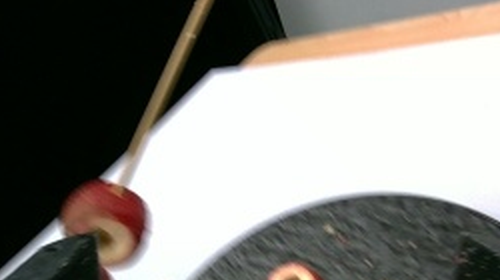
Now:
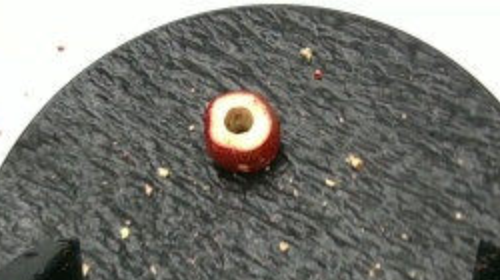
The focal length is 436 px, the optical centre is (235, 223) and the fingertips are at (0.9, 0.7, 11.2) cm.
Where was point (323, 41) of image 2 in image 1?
[339, 219]
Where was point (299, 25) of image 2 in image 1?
[319, 216]
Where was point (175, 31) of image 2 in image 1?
[238, 247]
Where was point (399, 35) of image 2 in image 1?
[388, 197]
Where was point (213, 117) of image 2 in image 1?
out of view
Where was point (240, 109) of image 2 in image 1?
[289, 276]
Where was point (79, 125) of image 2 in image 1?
out of view
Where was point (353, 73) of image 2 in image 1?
[366, 231]
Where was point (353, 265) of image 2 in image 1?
out of view
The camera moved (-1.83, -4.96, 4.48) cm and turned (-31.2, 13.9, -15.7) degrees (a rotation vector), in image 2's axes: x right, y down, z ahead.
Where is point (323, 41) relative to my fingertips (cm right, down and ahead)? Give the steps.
In image 1: (339, 219)
Lens distortion: small
Corrected for the turn = (339, 219) rotated by (31.2, -13.9, 15.7) degrees = (270, -21)
Shift in y = -21 - 41 = -62 px
Pixels from centre = -21 - 223 = -244 px
Depth = (focal length × move down - pixels from centre × move ahead) / shift = (436 × (-4.96) - (-244) × 4.48) / (-62) = (-2162.56 - (-1093.12)) / (-62) = -1069.44 / (-62) = 17.2 cm
Right of the camera = (x - centre x) × depth / focal length = (323 - 235) × 17.2 / 436 = 3.5 cm
Down from the camera = (y - centre y) × depth / focal length = (41 - 223) × 17.2 / 436 = -7.2 cm
From the fingertips = (right, down, depth) - fingertips = (3.5, -7.2, 17.2) - (0.9, 0.7, 11.2) = (2.6, -7.9, 6.0) cm
Between the fingers? no
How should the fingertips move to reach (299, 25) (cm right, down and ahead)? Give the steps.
In image 1: (319, 216)
Lens distortion: small
Corrected for the turn = (319, 216) rotated by (31.2, -13.9, 15.7) degrees = (251, -33)
Shift in y = -33 - 25 = -58 px
Pixels from centre = -33 - 223 = -256 px
Depth = (focal length × move down - pixels from centre × move ahead) / shift = (436 × (-4.96) - (-256) × 4.48) / (-58) = (-2162.56 - (-1146.88)) / (-58) = -1015.68 / (-58) = 17.5 cm
Right of the camera = (x - centre x) × depth / focal length = (299 - 235) × 17.5 / 436 = 2.6 cm
Down from the camera = (y - centre y) × depth / focal length = (25 - 223) × 17.5 / 436 = -7.9 cm
From the fingertips = (right, down, depth) - fingertips = (2.6, -7.9, 17.5) - (0.9, 0.7, 11.2) = (1.7, -8.6, 6.3) cm
Between the fingers? no
